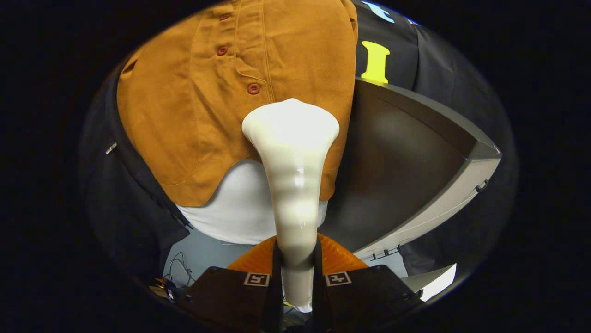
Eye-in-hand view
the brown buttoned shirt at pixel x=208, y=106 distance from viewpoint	6 inches
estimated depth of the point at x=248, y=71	5 inches
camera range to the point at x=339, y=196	12 inches
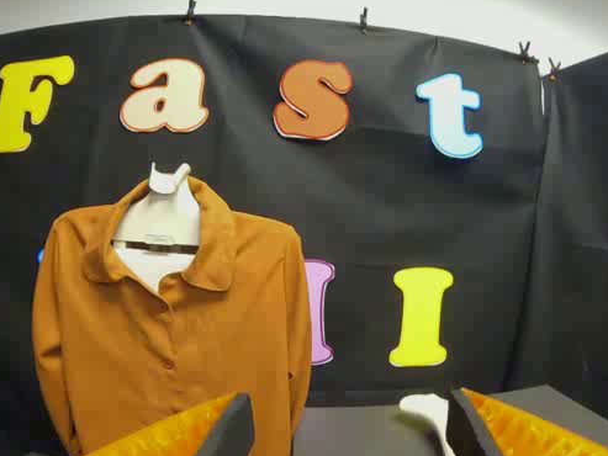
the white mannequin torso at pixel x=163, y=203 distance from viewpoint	23 inches
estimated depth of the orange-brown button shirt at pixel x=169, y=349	22 inches
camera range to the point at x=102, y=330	21 inches
